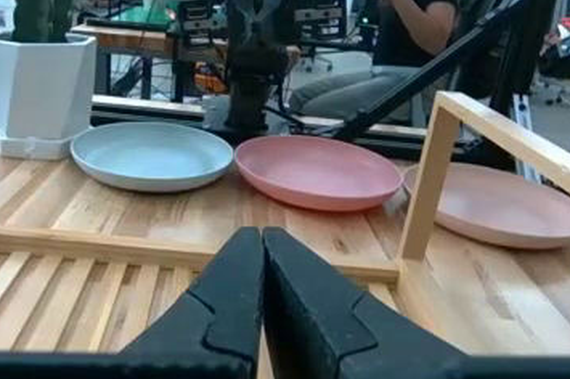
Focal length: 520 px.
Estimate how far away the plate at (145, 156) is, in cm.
62.8
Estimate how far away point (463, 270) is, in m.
0.485
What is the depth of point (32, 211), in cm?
51.8
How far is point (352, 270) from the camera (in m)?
0.434
